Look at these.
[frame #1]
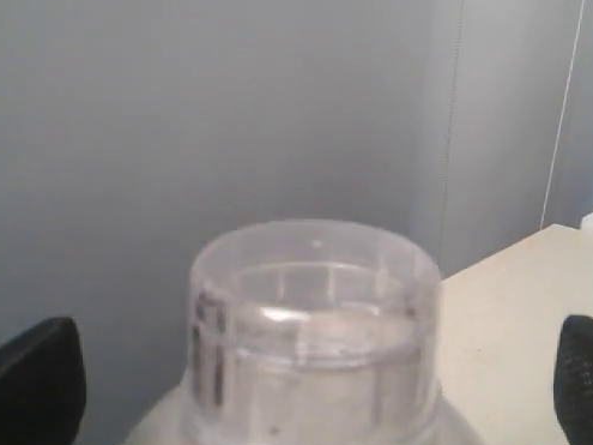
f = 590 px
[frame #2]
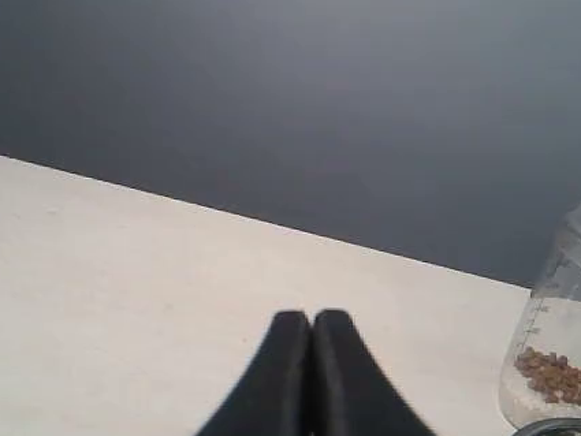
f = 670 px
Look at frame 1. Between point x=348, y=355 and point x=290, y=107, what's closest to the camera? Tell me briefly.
Of point x=348, y=355 and point x=290, y=107, the shallower in depth is point x=348, y=355.
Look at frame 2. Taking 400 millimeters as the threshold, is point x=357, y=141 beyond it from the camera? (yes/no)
Yes.
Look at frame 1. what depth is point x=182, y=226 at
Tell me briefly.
From where the picture was taken, point x=182, y=226 is about 747 millimeters away.
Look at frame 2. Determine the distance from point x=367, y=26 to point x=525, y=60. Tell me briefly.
A string stretched from point x=367, y=26 to point x=525, y=60 would measure 233 millimeters.
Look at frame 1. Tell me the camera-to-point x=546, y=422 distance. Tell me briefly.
The depth of point x=546, y=422 is 411 millimeters.
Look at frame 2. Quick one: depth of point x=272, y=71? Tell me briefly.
Along the camera's viewing axis, point x=272, y=71 is 982 millimeters out.
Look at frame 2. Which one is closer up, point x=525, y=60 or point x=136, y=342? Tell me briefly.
Comparing point x=525, y=60 with point x=136, y=342, the nearer to the camera is point x=136, y=342.
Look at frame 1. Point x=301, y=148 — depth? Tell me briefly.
Along the camera's viewing axis, point x=301, y=148 is 858 millimeters out.
